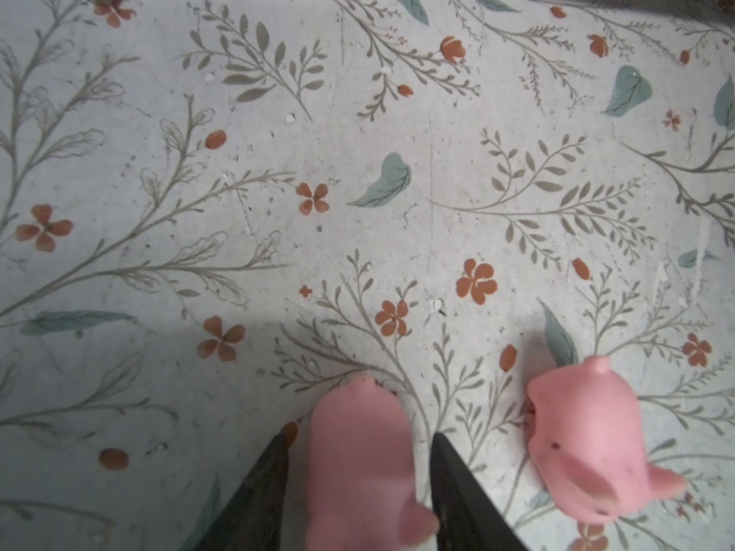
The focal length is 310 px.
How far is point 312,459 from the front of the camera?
0.083 metres

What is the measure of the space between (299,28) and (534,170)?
11.0 cm

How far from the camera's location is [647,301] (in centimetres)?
13.6

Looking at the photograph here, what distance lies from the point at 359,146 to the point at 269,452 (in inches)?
3.95

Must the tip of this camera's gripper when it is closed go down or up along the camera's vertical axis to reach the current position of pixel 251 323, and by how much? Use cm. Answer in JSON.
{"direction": "up", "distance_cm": 3.6}

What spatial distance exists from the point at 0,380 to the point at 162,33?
0.381ft

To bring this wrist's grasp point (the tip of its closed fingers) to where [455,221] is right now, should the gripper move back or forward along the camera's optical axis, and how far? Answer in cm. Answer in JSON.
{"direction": "forward", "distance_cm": 2.8}

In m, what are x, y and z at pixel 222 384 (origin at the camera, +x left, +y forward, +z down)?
(0.046, 0.097, 0.032)

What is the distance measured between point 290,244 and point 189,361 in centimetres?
4.7

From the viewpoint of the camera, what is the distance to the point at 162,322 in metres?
0.096

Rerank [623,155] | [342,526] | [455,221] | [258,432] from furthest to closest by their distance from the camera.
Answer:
[623,155]
[455,221]
[258,432]
[342,526]

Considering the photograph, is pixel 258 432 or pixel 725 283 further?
pixel 725 283

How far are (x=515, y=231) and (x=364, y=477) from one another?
3.98 inches

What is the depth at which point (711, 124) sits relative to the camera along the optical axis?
6.28 inches

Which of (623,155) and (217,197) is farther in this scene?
(623,155)

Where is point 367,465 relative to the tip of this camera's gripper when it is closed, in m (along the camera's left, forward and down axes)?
(-0.003, -0.016, -0.006)

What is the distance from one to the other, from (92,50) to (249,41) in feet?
0.172

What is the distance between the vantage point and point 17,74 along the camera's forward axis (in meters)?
0.097

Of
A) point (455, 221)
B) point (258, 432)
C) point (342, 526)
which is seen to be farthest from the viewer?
point (455, 221)

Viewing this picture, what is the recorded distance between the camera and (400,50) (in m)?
0.128

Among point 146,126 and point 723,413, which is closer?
point 146,126

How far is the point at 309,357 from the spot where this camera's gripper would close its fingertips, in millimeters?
31

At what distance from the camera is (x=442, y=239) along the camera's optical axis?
120mm

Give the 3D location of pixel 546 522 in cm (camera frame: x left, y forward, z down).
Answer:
(-6.4, 11.2, 8.2)

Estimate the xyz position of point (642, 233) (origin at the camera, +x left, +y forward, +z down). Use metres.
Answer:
(-0.121, 0.140, -0.017)

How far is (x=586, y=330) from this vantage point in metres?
0.127

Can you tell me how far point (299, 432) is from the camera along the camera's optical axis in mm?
100
